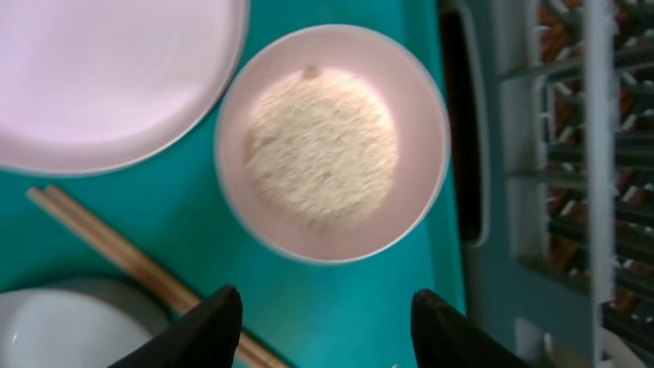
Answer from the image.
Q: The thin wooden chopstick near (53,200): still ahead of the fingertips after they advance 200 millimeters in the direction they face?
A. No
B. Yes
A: A
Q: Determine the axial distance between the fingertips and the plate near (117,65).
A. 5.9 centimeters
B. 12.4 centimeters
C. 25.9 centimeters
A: B
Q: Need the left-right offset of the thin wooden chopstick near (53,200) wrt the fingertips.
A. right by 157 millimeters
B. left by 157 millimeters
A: B
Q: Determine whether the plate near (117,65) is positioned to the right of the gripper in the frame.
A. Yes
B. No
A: B
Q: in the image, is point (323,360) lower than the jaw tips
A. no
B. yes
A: B
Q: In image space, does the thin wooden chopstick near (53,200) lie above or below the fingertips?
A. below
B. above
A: B
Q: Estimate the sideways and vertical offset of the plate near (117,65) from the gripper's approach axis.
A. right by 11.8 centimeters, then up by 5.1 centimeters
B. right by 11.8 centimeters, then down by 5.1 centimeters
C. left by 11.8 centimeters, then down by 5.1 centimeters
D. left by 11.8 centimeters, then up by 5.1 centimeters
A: D
